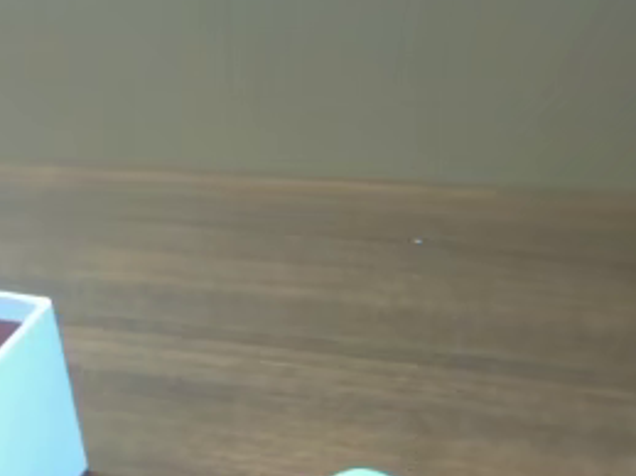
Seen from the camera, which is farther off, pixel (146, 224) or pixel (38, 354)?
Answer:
Pixel (146, 224)
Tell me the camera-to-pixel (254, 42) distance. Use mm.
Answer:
614 millimeters
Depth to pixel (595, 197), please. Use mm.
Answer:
612 millimeters
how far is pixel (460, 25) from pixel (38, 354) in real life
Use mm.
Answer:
392 millimeters
